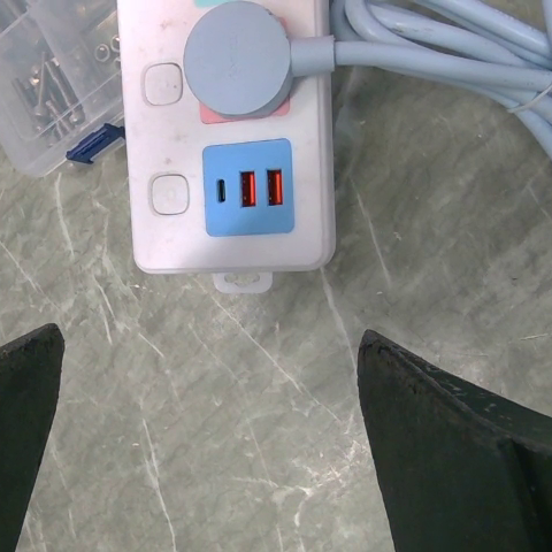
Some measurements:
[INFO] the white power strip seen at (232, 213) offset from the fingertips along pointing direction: 6 cm
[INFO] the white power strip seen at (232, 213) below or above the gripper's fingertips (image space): above
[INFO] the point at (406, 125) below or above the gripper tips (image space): above
